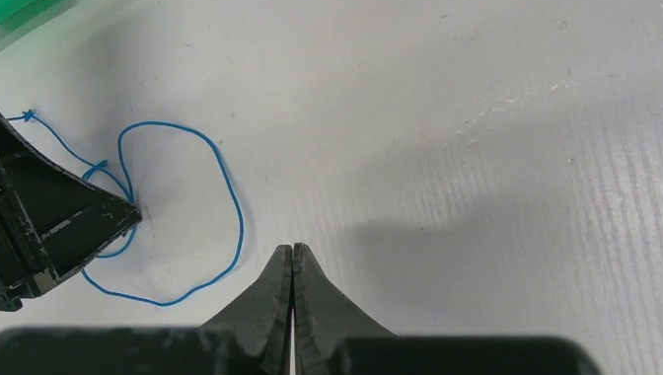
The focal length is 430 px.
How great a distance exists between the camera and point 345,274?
0.20 metres

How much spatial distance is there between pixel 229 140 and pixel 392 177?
0.09 m

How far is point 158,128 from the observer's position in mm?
255

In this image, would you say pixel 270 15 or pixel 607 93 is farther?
pixel 270 15

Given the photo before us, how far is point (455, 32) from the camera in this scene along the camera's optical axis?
7.25 inches

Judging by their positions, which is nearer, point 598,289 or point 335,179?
point 598,289

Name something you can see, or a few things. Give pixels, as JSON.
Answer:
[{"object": "blue cable", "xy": [226, 176]}]

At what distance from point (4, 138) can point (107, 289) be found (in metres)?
0.13

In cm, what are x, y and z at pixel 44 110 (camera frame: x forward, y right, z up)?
(30.5, -21.6, 5.9)

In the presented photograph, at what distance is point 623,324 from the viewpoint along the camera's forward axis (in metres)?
0.16

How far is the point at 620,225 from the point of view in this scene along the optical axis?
0.519 ft

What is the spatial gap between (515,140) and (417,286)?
0.236ft

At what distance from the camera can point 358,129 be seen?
0.20m

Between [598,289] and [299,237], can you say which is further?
[299,237]

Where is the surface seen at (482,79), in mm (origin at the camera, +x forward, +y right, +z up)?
(179, 61, 44)

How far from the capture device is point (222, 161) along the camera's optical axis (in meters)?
0.23

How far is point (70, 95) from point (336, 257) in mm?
231

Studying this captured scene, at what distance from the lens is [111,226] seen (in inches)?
9.12
